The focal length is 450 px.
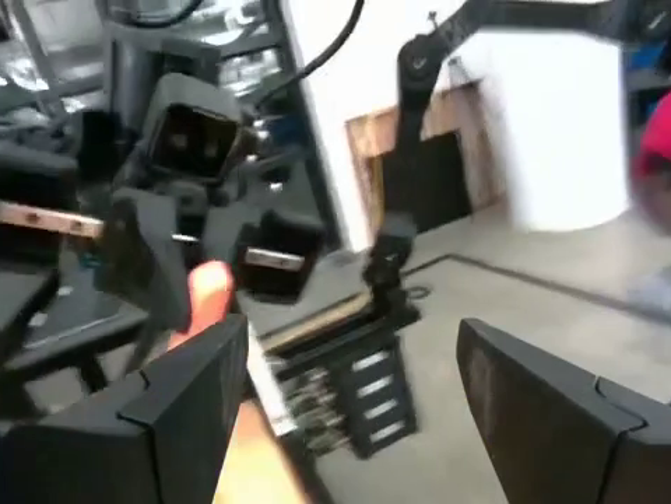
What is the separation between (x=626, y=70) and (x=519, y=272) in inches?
61.66

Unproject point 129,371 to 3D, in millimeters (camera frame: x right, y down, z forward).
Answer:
(-269, 156, 570)

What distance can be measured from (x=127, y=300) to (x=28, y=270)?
53 millimetres

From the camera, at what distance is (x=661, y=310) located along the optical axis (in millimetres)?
2151

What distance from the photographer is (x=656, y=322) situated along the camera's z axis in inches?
80.85

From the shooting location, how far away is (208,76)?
0.969ft

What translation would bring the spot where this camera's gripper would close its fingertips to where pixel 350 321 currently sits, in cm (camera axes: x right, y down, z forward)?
(2.0, 9.5, 64.9)

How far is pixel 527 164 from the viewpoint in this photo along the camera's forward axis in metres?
3.280

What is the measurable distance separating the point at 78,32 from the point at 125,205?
3.254m

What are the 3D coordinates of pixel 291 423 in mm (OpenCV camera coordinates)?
(-56, 216, 566)

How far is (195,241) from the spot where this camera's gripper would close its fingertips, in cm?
17.1

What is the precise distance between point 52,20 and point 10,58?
34.7 centimetres

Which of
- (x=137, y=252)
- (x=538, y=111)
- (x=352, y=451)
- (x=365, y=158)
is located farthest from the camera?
(x=365, y=158)

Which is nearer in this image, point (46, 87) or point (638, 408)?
point (638, 408)

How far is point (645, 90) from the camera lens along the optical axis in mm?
3196

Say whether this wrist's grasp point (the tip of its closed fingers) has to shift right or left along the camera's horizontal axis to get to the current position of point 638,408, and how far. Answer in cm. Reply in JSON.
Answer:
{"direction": "right", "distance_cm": 3.9}

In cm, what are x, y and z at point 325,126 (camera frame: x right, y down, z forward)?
(-8.5, -94.4, 342.9)

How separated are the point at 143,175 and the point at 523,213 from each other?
3573 millimetres

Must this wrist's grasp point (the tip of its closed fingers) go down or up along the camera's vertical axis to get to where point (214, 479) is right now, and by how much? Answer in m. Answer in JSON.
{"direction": "down", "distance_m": 0.023}

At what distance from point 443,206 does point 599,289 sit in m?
1.602

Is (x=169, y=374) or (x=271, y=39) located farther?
(x=271, y=39)

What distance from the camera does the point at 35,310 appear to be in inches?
38.91

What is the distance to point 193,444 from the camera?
71 mm

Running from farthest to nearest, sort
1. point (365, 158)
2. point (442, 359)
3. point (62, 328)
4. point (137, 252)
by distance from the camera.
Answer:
point (365, 158) > point (442, 359) > point (62, 328) > point (137, 252)

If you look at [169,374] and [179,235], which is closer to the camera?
[169,374]

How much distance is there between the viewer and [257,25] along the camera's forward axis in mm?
3134

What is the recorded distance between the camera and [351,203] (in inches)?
144.45
